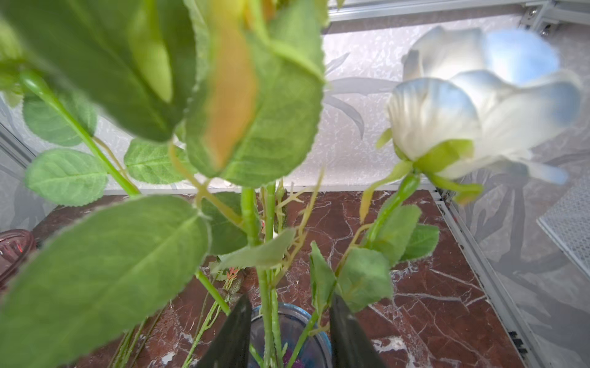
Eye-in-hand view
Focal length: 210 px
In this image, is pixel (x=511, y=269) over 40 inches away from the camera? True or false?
false
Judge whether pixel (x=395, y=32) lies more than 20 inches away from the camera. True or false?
false
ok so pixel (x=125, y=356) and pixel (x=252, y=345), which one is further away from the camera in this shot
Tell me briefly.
Pixel (x=125, y=356), by depth.
